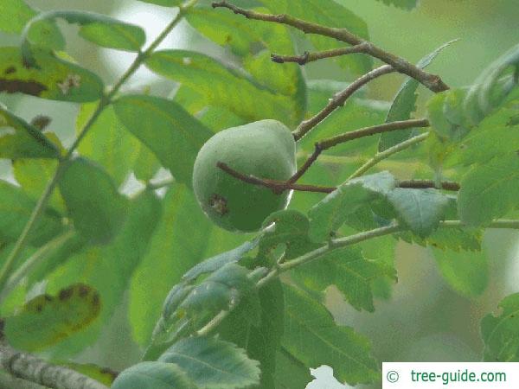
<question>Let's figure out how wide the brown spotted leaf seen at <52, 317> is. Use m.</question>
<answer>0.012 m</answer>
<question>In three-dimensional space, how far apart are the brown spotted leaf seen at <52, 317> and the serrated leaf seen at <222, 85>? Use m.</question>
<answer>0.073 m</answer>
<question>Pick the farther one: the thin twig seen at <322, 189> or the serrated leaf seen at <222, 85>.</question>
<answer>the serrated leaf</answer>
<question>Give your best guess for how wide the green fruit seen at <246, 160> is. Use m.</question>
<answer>0.022 m</answer>
